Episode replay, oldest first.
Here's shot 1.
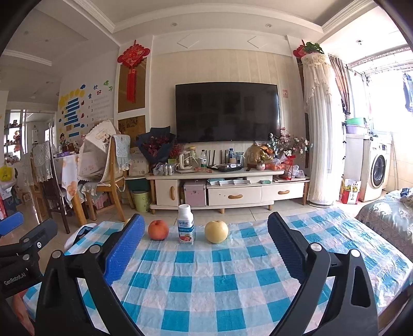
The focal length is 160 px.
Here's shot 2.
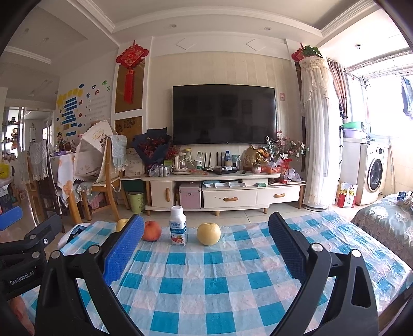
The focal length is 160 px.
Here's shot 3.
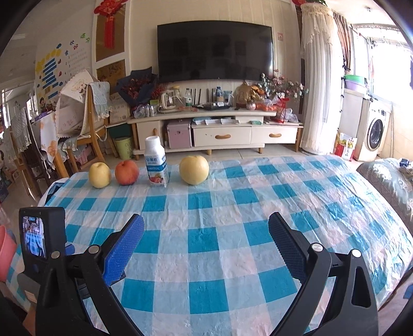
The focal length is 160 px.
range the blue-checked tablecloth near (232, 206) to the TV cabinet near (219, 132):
1.19 m
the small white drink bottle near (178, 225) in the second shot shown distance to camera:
0.48 m
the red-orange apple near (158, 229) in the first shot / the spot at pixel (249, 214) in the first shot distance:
1.27 m
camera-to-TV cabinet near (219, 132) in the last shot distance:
1.45 m
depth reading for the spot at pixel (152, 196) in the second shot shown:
1.61 m
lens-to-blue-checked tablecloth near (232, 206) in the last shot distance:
0.35 m
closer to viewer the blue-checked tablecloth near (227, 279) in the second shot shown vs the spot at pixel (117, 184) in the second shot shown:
the blue-checked tablecloth near (227, 279) in the second shot shown
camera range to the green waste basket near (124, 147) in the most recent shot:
1.53 m
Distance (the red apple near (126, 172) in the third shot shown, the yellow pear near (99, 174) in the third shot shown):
0.09 m
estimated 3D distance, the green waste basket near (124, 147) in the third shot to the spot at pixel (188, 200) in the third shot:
1.47 m
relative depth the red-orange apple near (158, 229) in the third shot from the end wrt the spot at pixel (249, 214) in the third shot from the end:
-1.09 m
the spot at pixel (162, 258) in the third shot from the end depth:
0.42 m
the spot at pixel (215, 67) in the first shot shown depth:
1.64 m
